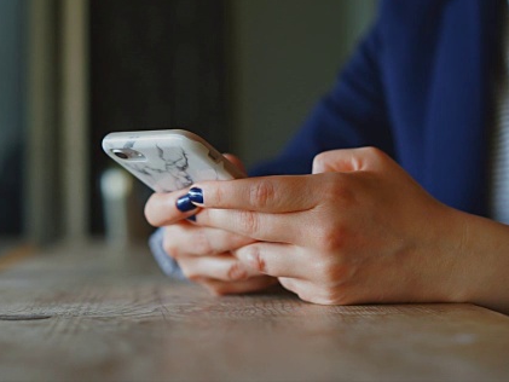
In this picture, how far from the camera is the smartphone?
70.5 cm

